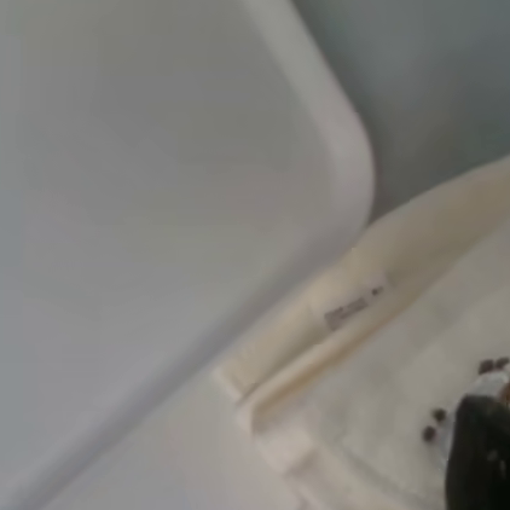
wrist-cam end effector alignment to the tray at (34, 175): 4.8 centimeters to the left and 1.0 centimeters up.
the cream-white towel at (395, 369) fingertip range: 16.6 centimeters.
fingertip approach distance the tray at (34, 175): 11.2 centimeters.
